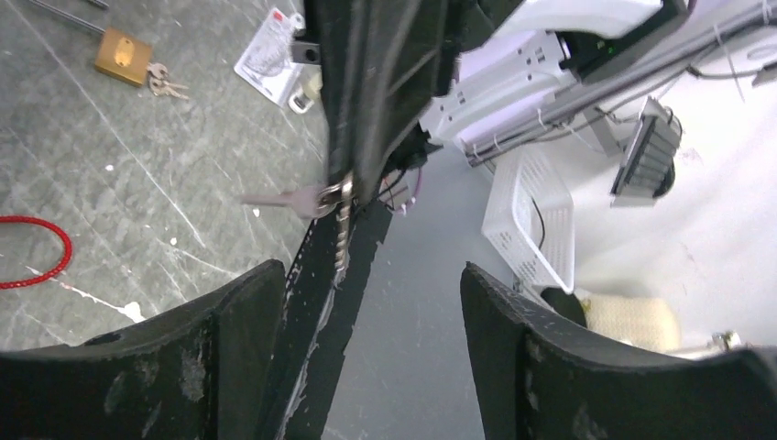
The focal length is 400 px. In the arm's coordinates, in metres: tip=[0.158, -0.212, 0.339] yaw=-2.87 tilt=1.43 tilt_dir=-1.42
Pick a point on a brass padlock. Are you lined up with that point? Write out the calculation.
Brass padlock: at (122, 60)
Going straight down, the gripper lands at: (141, 362)
Error right in the picture ≈ -0.109 m
Error up in the picture ≈ 0.297 m
Picture right, in the arm's axes = (cos(yaw), sin(yaw)) = (cos(-2.87), sin(-2.87)) = (-0.963, -0.268)
Picture up, in the arm's axes = (-sin(yaw), cos(yaw)) = (0.268, -0.963)
Move = error right × picture right + error up × picture up = -0.109 × (-0.963, -0.268) + 0.297 × (0.268, -0.963) = (0.185, -0.257) m
Goal = tip + move = (0.158, -0.212) + (0.185, -0.257) = (0.343, -0.469) m
Distance to move = √(0.185² + (-0.257)²) = 0.317 m
Lined up (within 0.02 m)? 0.317 ≥ 0.02, so no
